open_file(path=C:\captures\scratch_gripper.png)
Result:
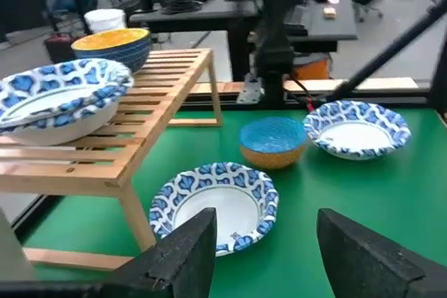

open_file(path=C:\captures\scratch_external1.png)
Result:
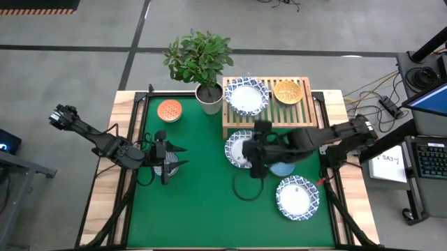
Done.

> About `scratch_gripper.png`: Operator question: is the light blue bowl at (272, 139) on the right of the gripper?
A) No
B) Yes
B
